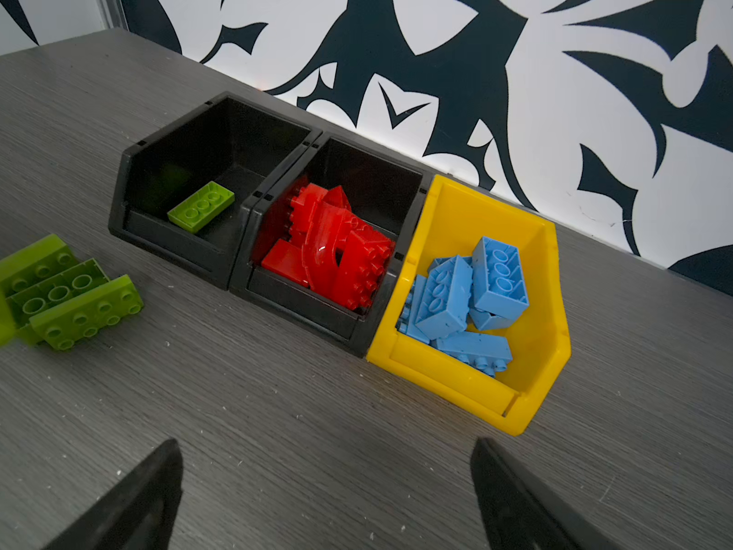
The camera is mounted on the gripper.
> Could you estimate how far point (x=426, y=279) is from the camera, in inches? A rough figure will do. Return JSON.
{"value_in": 11}
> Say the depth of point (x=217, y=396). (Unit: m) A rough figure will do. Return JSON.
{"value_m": 0.22}
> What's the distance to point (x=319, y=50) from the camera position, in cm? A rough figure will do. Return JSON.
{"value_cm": 48}
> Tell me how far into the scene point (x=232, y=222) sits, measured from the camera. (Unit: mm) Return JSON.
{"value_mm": 316}
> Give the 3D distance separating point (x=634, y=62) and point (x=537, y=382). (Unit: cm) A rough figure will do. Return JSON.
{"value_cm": 39}
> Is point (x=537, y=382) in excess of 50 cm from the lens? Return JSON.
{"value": false}
